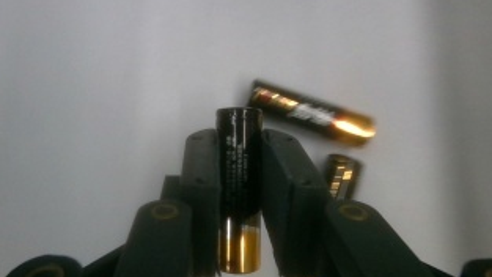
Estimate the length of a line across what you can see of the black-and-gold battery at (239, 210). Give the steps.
True size: about 4.4 cm
Edge pixels: (239, 107), (239, 273)
Size in pixels = 273 - 107 = 166 px
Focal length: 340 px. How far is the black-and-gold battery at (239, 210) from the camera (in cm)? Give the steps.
Depth = focal length * true size / size in pixels = 340 * 4.4 / 166 = 9.0 cm
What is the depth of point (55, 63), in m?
0.137
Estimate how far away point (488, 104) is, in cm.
14.8
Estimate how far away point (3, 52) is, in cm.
13.7
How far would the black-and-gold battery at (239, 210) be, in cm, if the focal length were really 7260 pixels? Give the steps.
Depth = focal length * true size / size in pixels = 7260 * 4.4 / 166 = 192.4 cm
